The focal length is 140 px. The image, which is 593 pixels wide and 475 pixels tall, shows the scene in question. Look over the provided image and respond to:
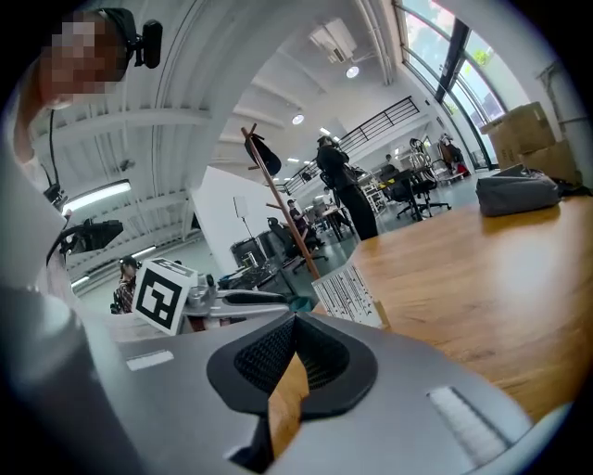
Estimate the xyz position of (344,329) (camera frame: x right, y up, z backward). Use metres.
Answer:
(0.027, -0.051, -0.071)

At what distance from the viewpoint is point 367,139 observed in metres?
4.587

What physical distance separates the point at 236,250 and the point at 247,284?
1479mm

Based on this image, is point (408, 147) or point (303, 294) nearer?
point (303, 294)

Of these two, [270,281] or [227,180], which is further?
[227,180]

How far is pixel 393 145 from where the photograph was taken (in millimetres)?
4305

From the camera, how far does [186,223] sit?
343.7 centimetres

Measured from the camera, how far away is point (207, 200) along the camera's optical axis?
2520 millimetres

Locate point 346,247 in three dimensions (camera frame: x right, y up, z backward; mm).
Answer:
(964, -133, -2678)

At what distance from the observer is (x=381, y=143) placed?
4.334 metres

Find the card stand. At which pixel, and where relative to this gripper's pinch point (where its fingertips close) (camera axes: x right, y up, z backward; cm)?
[351, 296], offset (10.4, -4.7, -12.5)

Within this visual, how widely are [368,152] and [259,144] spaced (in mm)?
5778

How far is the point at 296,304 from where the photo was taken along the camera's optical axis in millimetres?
1476

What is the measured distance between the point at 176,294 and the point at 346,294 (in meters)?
0.246

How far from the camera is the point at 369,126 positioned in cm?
440.7

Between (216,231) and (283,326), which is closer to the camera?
(283,326)

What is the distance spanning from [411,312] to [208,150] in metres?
2.602

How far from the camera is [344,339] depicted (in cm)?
6.1
